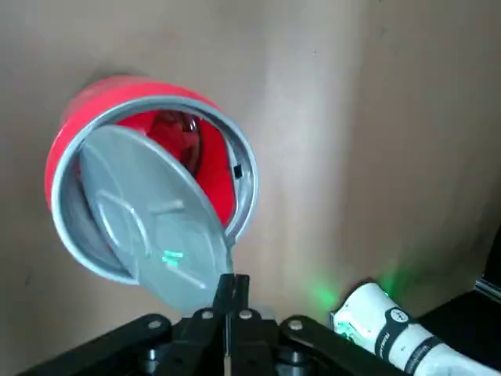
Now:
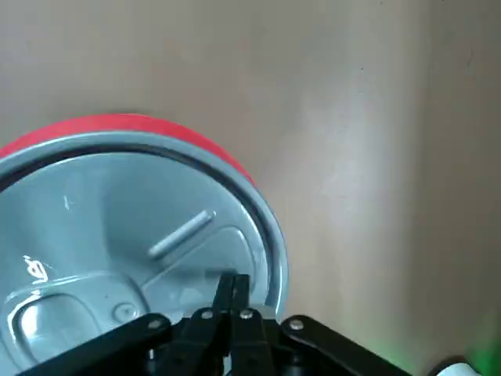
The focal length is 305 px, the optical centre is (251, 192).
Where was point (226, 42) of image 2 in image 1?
[212, 23]
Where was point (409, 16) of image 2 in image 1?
[353, 12]
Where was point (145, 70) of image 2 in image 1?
[147, 41]
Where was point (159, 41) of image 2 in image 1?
[159, 18]
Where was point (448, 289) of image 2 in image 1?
[367, 228]
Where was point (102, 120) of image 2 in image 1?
[158, 90]
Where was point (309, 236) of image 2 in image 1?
[267, 182]
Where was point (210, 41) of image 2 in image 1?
[199, 21]
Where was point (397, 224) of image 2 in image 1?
[333, 176]
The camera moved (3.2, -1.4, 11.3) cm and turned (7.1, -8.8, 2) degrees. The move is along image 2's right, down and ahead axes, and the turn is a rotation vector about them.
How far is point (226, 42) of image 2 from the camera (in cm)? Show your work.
In image 1: (212, 23)
Lens distortion: small
With the camera's turn undone = (212, 23) rotated by (-7.1, 8.8, -2) degrees = (255, 71)
Parallax in x = 255 - 226 = 29 px
Pixels from centre = 255 - 251 = 4 px
Depth = (focal length × move right - pixels from centre × move ahead) / parallax = (305 × 3.2 - 4 × 11.3) / 29 = (976 - 45.2) / 29 = 930.8 / 29 = 32.1 cm
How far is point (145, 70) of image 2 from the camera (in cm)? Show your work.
In image 1: (147, 41)
Lens distortion: small
With the camera's turn undone = (147, 41) rotated by (-7.1, 8.8, -2) degrees = (197, 93)
Parallax in x = 197 - 145 = 52 px
Pixels from centre = 197 - 251 = -54 px
Depth = (focal length × move right - pixels from centre × move ahead) / parallax = (305 × 3.2 - (-54) × 11.3) / 52 = (976 - (-610.2)) / 52 = 1586.2 / 52 = 30.5 cm
